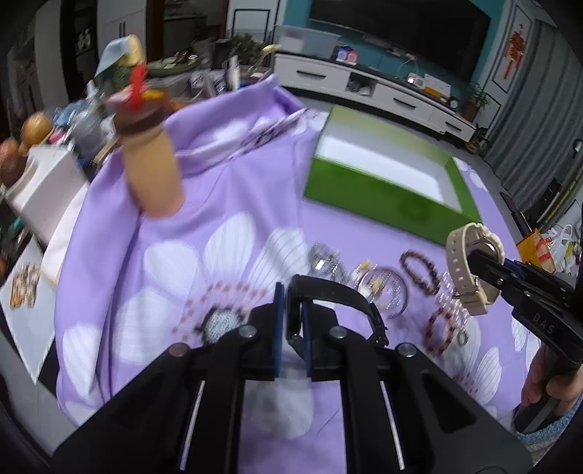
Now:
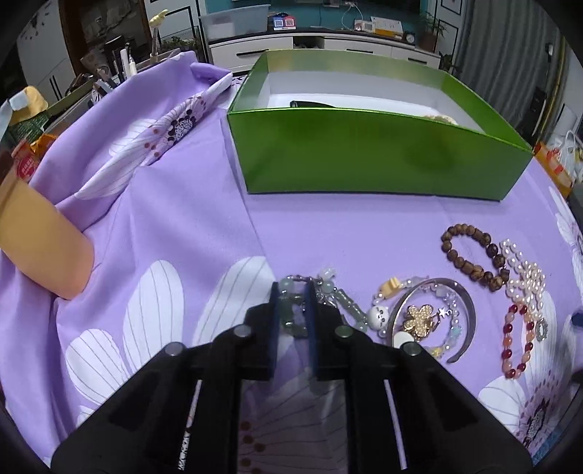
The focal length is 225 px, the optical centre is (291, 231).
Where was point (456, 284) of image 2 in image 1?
[403, 279]
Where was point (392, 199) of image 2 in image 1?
[379, 225]
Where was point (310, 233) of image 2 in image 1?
[330, 227]
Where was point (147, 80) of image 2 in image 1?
[250, 94]
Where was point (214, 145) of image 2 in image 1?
[285, 160]
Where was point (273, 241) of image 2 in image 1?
[311, 225]
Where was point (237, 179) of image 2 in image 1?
[297, 187]
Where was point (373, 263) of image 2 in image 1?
[359, 251]
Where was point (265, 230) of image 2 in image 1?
[307, 219]
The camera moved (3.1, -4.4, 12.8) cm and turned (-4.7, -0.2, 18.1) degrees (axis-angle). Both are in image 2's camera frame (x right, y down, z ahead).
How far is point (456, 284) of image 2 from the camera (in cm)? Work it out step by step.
Match in image 1: (403, 279)
Lens distortion: too large to triangulate
Depth ≈ 11.7 cm
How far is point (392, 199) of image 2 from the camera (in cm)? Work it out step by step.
Match in image 1: (379, 225)
Lens distortion: too large to triangulate
Depth ≈ 16.8 cm
